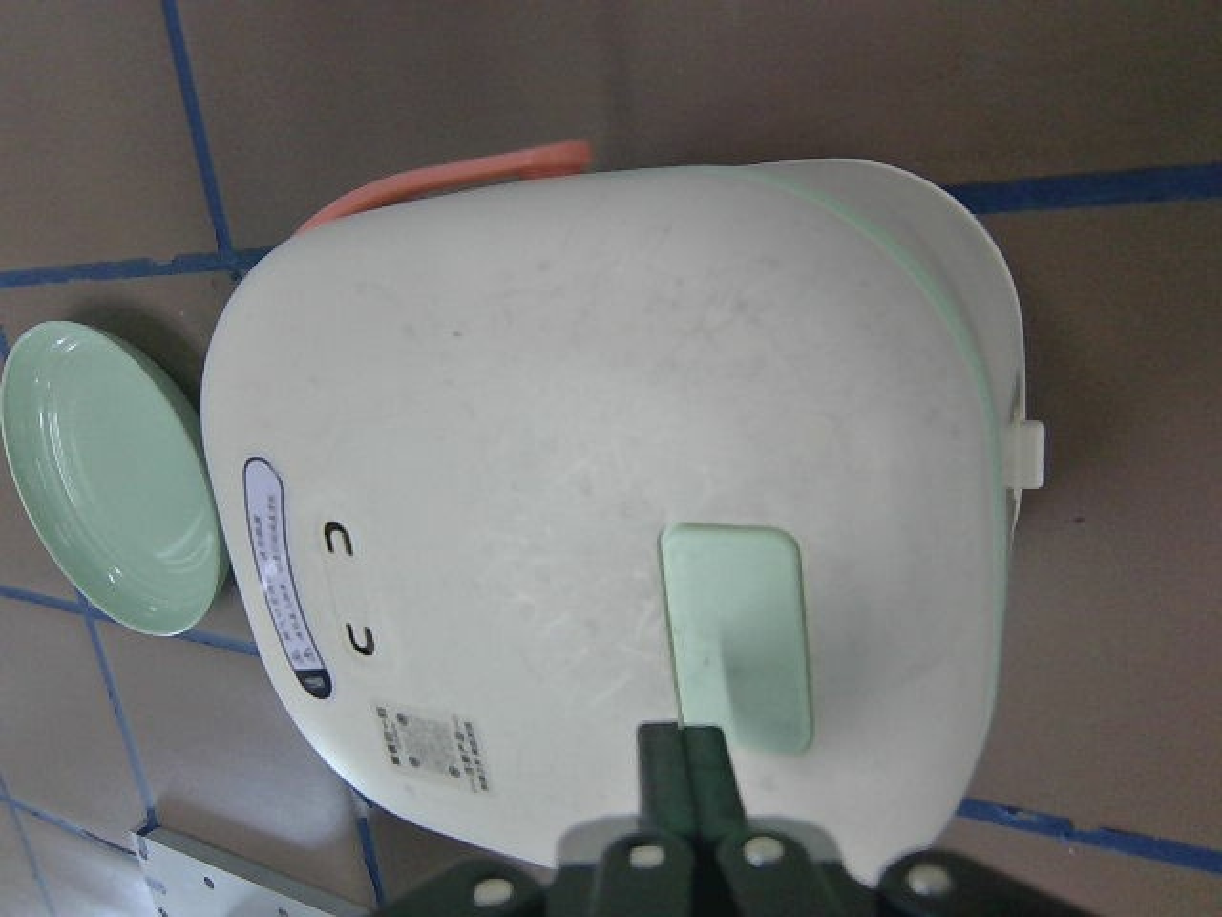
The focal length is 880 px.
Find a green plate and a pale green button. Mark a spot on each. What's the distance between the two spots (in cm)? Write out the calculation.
Green plate: pixel (104, 449), depth ≈ 55.0 cm
Pale green button: pixel (736, 610), depth ≈ 15.8 cm
Difference across the image ≈ 34.6 cm
Depth difference = 55.0 − 15.8 = 39.2 cm
Distance = √(difference across the image² + depth difference²) = √(34.6² + 39.2²) = 52.3 cm
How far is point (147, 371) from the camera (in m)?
0.472
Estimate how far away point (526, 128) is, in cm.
34.8
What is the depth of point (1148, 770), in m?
0.316
